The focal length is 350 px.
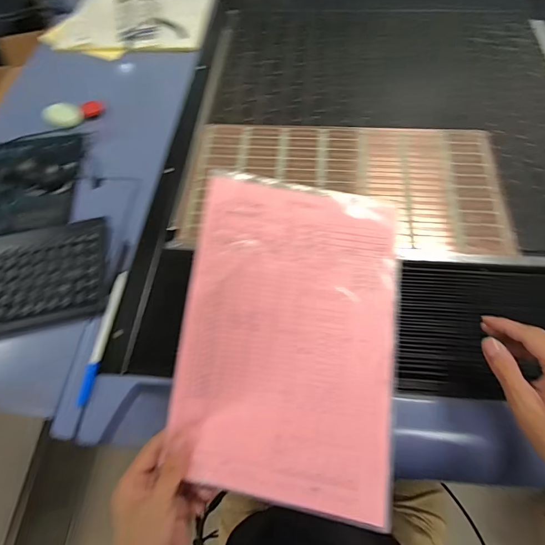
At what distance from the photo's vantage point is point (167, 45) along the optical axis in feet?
2.478

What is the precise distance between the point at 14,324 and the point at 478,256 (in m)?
0.649

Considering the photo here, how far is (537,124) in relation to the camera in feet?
1.885

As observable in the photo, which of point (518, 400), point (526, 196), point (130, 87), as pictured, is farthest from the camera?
point (130, 87)

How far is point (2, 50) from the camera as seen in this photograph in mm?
1133

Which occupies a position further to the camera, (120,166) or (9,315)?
(120,166)

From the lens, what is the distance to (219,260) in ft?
1.198

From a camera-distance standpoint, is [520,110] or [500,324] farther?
[520,110]

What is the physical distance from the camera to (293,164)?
1.919 ft

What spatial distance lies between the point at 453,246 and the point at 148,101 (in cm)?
61.7

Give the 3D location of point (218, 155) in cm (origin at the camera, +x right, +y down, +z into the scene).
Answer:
(-9.2, -20.5, 60.5)

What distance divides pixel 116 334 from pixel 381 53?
0.726 meters

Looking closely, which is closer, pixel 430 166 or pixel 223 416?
pixel 223 416

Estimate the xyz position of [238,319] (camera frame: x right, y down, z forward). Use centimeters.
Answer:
(-3.4, 4.7, 37.0)

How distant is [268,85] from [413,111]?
288 mm

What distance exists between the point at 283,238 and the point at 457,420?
0.304 meters

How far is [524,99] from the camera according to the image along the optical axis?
1.952 feet

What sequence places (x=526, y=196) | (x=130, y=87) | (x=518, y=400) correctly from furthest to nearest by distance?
(x=130, y=87) > (x=526, y=196) > (x=518, y=400)

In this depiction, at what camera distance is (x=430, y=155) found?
572 mm

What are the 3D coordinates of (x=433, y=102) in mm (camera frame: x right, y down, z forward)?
(310, -329, 639)

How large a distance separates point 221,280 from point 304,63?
57.5 centimetres

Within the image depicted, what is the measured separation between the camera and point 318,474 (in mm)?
305

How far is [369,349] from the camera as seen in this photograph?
1.143 ft
